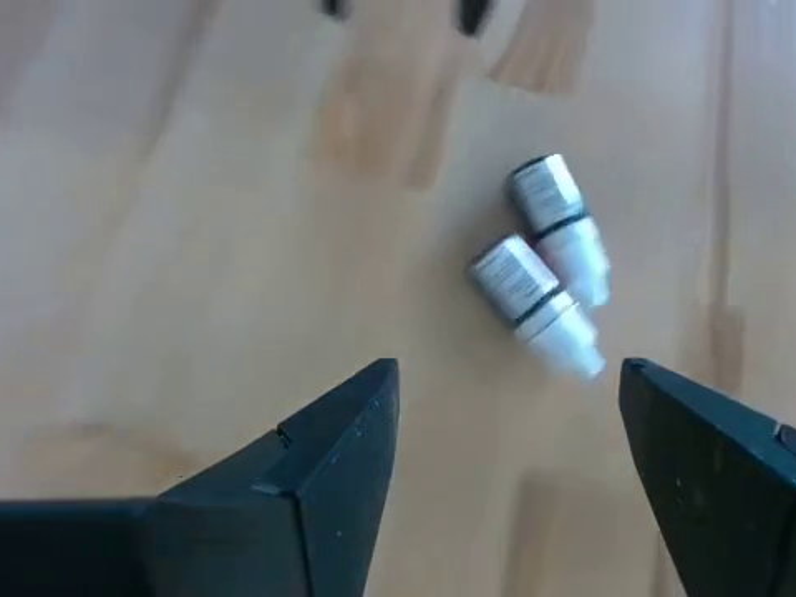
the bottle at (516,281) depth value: 156mm
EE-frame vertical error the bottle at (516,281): 5mm up
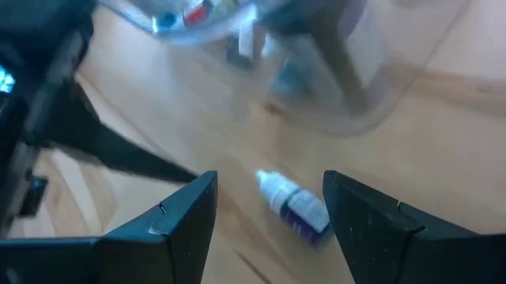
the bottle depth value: 120mm
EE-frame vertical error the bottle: 15mm down
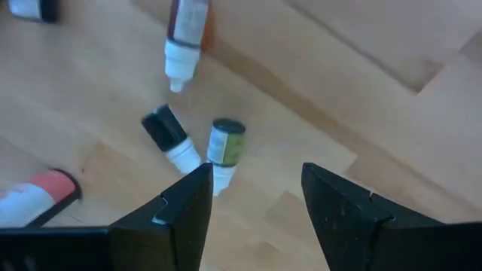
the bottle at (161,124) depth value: 135mm
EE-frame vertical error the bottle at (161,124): 14mm up
